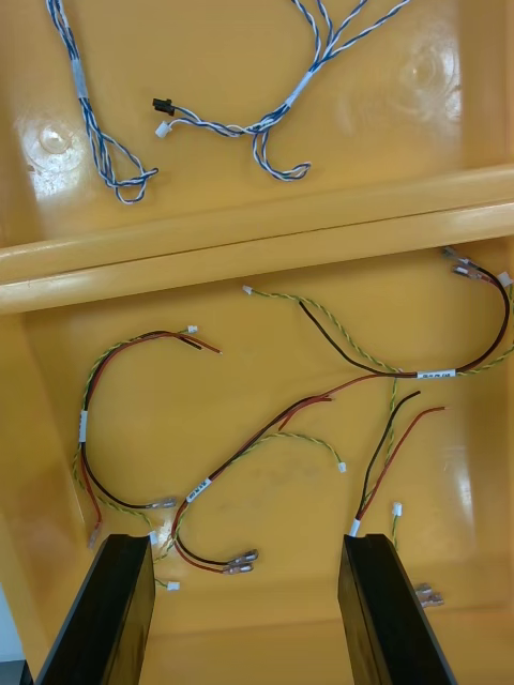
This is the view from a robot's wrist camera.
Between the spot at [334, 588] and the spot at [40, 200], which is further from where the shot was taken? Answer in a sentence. Ranking the spot at [40, 200] and the spot at [334, 588] by depth, the farther comes out as the spot at [334, 588].
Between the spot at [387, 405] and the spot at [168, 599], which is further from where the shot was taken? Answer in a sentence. Ranking the spot at [168, 599] and the spot at [387, 405] by depth, the farther comes out as the spot at [168, 599].
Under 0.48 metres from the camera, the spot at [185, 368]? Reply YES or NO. YES
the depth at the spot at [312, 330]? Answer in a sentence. From the lens, the spot at [312, 330] is about 0.264 metres away.
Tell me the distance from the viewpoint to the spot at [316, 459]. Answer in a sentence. Measured from the camera, the spot at [316, 459] is 0.286 metres away.
